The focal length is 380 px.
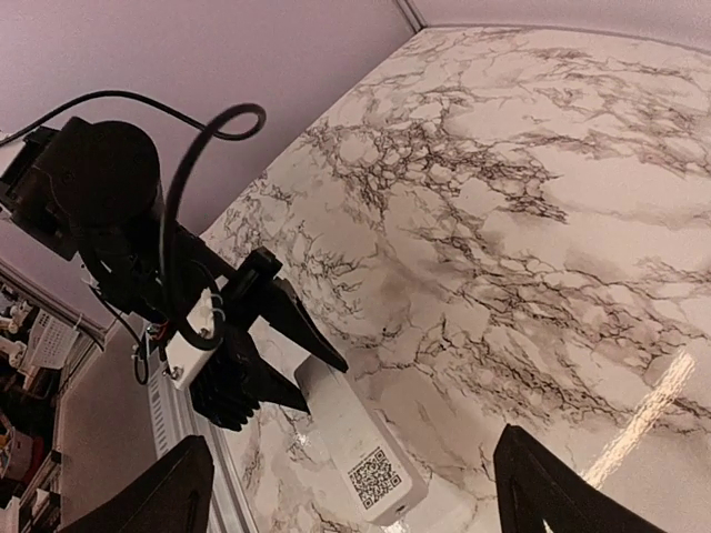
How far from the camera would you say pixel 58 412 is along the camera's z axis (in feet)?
2.39

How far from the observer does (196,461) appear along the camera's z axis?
8.4cm

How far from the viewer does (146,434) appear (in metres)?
0.46

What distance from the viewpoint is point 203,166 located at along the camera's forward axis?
0.70 metres

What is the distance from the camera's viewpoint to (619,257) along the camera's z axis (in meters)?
0.24

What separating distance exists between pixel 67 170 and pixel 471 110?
0.45 metres

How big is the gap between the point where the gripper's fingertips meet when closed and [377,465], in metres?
0.09

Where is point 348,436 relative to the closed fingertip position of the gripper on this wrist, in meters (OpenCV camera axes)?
(-0.001, 0.045, 0.104)

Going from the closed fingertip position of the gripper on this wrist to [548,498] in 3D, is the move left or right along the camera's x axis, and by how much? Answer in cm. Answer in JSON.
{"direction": "right", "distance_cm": 4.1}

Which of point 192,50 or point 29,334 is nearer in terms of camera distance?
point 192,50

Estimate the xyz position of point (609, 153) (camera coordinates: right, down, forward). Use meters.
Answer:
(0.248, -0.104, 0.293)

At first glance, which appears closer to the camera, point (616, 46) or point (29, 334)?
point (616, 46)

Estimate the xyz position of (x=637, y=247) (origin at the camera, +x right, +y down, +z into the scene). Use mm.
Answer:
(223, -13, 236)

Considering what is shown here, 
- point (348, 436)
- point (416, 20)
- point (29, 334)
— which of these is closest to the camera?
point (348, 436)

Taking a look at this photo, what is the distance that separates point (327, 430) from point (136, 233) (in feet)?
0.51

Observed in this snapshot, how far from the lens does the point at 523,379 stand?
0.24 m

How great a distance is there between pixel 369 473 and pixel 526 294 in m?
0.18

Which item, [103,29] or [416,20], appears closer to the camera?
[103,29]

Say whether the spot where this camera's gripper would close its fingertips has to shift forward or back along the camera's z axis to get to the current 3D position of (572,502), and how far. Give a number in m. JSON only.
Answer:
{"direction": "back", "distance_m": 0.038}

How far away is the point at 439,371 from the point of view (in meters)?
0.28

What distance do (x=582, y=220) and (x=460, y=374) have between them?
16.4 cm

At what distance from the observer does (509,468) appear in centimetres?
8.5

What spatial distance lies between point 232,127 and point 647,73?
68.6cm

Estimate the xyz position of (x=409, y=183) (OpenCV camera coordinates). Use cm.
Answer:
(7.3, -9.3, 43.6)

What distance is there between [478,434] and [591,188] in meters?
0.23

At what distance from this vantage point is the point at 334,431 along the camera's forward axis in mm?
208

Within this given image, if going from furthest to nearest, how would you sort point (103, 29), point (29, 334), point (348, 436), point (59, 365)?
point (29, 334)
point (59, 365)
point (103, 29)
point (348, 436)
